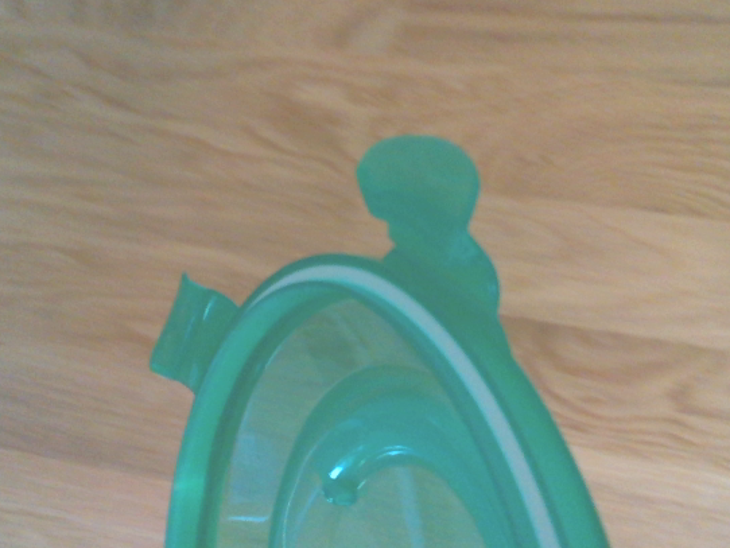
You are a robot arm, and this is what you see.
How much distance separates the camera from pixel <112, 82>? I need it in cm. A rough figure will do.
36 cm.

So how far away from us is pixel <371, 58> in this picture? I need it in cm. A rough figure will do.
34 cm.

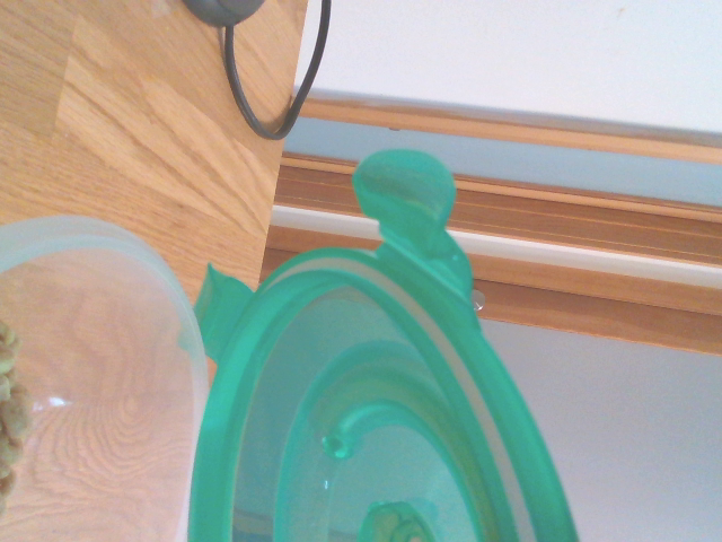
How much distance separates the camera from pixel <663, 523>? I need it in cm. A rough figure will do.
185 cm.

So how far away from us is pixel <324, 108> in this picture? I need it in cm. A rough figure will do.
86 cm.

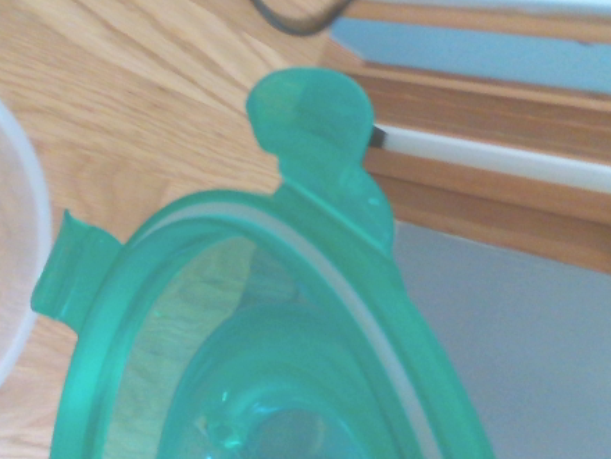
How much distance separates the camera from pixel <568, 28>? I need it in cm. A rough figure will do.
88 cm.

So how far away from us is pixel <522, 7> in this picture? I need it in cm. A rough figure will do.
90 cm.

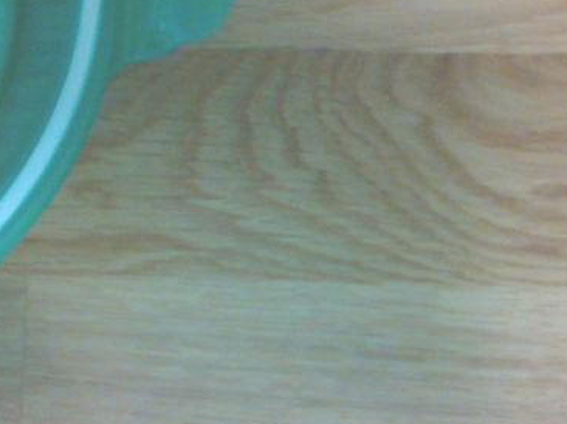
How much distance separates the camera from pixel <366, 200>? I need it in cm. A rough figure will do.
20 cm.

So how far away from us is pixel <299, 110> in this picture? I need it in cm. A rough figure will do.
21 cm.

